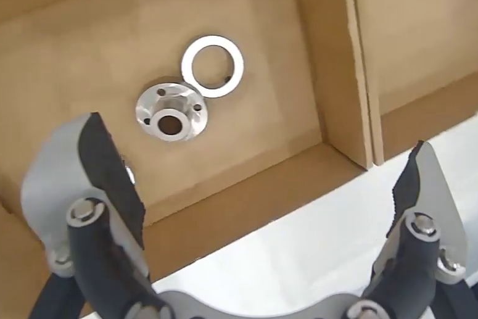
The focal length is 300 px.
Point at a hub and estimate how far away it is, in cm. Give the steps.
Location: (173, 110)
Edges: (135, 116), (206, 108)
Apparent size = sqrt((206 - 135)**2 + (116 - 108)**2) = 71 px
Actual size ~ 5.5 cm
Distance = focal length * actual size / apparent size = 300 * 5.5 / 71 = 23.2 cm
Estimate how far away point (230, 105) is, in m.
0.267
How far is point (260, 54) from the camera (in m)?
0.260
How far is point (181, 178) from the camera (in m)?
0.276
